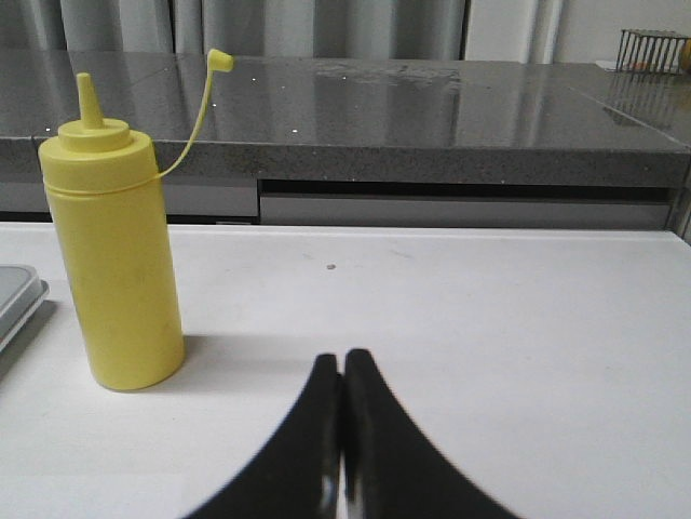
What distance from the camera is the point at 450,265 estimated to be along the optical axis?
522 mm

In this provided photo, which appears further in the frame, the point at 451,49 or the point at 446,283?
the point at 451,49

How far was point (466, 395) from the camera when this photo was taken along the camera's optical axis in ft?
1.187

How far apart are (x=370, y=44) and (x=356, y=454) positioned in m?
1.123

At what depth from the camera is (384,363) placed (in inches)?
15.34

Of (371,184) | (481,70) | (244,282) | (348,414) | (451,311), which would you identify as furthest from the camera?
(481,70)

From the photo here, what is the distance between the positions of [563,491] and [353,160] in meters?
0.358

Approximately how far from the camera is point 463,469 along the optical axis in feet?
1.008

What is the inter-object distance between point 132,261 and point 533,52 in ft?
3.246

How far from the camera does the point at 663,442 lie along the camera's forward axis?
328 mm

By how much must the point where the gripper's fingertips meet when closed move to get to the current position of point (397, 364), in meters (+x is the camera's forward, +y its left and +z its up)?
(0.272, -0.038, -0.054)

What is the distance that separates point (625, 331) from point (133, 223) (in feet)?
1.241

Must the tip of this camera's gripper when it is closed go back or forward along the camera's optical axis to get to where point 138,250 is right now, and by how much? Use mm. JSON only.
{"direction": "forward", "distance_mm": 201}

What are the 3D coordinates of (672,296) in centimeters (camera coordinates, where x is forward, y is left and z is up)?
(47.9, -29.4, -4.4)

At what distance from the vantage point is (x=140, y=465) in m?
0.307

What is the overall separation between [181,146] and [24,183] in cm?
18.3

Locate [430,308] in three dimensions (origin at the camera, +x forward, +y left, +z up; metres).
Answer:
(0.455, -0.075, -0.053)

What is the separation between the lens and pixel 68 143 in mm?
293

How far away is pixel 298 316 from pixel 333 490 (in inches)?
14.83

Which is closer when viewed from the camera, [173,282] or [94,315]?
[94,315]

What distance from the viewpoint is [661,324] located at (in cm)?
44.0

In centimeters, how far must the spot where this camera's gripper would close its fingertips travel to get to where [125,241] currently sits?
23.6

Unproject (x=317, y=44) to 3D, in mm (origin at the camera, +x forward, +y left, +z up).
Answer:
(1101, 50, 416)

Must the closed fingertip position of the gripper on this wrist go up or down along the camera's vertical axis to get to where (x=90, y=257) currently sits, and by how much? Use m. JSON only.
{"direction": "up", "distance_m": 0.026}

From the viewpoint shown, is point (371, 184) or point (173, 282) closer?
point (173, 282)

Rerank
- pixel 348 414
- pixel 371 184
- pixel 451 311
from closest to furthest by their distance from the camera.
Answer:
1. pixel 348 414
2. pixel 451 311
3. pixel 371 184

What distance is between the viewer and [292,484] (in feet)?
0.221
